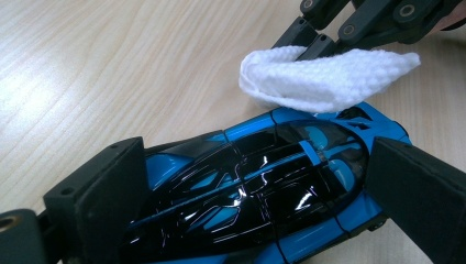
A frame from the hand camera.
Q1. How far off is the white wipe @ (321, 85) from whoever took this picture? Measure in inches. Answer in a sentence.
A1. The white wipe @ (321, 85) lies at roughly 4 in from the camera.

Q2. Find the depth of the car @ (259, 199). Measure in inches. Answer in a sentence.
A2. From where the picture was taken, the car @ (259, 199) is about 3 in away.

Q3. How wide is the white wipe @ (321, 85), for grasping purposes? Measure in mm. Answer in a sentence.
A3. For the white wipe @ (321, 85), the width is 24 mm.

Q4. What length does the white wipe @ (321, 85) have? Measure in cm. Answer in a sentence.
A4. The estimated length of the white wipe @ (321, 85) is 7 cm.

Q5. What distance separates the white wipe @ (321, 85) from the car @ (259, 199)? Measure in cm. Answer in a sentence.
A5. The straight-line distance between the white wipe @ (321, 85) and the car @ (259, 199) is 5 cm.

